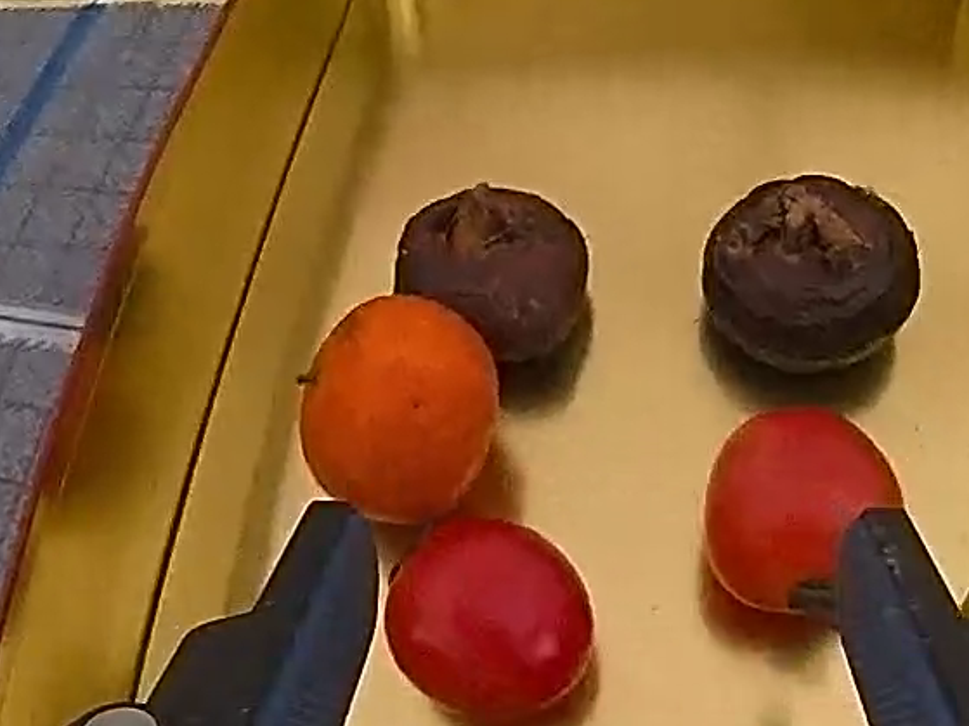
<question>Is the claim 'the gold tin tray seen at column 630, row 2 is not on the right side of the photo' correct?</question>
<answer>no</answer>
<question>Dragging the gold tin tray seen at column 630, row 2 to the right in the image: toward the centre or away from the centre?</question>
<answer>away from the centre</answer>
